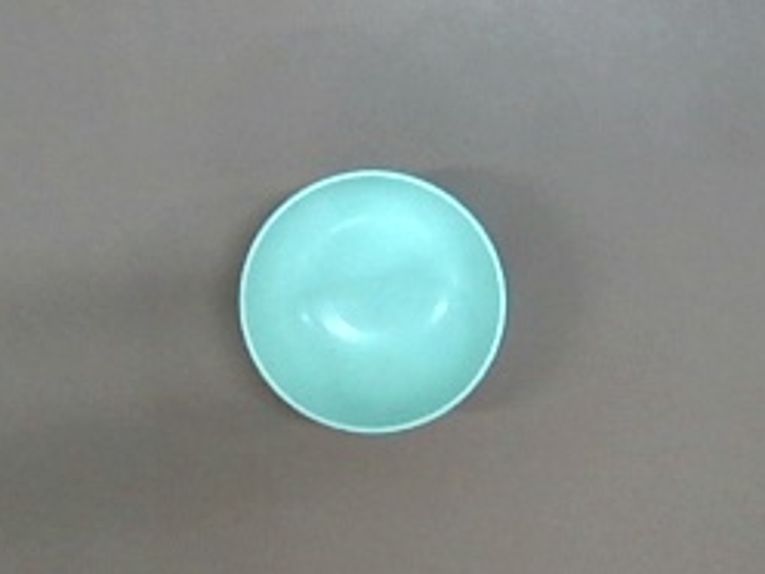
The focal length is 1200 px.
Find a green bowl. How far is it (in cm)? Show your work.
Pixel: (368, 276)
Edges: (242, 302), (504, 302)
Size in the image = 504 − 242 = 262 px
Physical size ≈ 13.6 cm
Depth = focal length × physical size ÷ size in the image = 1200 × 13.6 ÷ 262 = 62.3 cm
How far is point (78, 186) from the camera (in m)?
0.644
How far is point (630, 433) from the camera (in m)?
0.651
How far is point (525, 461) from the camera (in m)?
0.653
